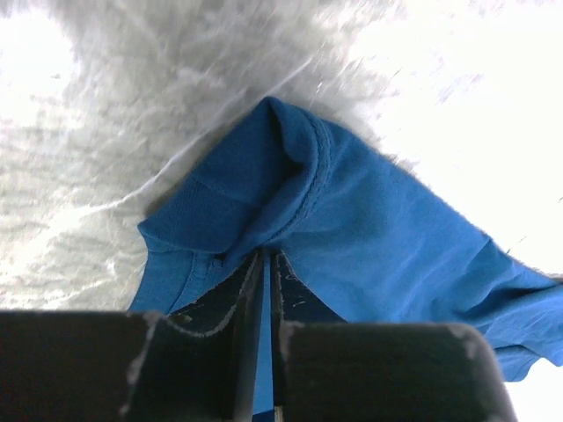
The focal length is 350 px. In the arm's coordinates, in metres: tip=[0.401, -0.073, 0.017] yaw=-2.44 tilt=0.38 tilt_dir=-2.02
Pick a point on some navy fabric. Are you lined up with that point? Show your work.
Navy fabric: pixel (290, 184)
Going straight down, the gripper lands at: (262, 243)
Gap right in the picture ≈ 0.010 m
Gap up in the picture ≈ 0.035 m
Picture right, in the arm's axes = (cos(yaw), sin(yaw)) = (cos(-2.44), sin(-2.44)) = (-0.764, -0.645)
Picture up, in the arm's axes = (-sin(yaw), cos(yaw)) = (0.645, -0.764)
Move = gap right × picture right + gap up × picture up = 0.010 × (-0.764, -0.645) + 0.035 × (0.645, -0.764) = (0.015, -0.033) m
New position = tip + move = (0.401, -0.073) + (0.015, -0.033) = (0.416, -0.106) m
Distance to move = √(0.015² + (-0.033)²) = 0.036 m
Lined up (within 0.02 m)? 0.036 ≥ 0.02, so no
